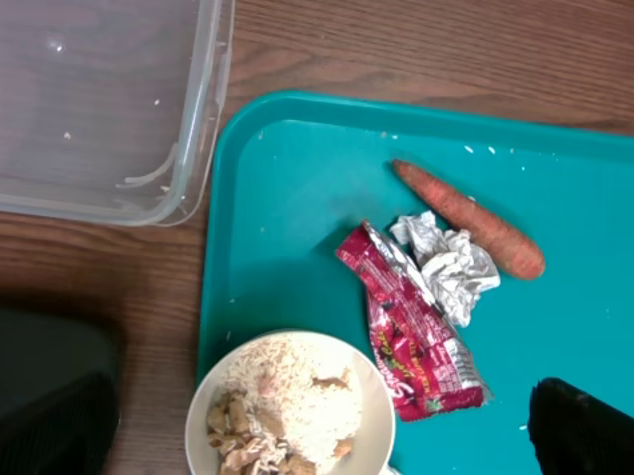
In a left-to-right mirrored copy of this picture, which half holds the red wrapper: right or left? left
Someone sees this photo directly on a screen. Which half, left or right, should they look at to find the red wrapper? right
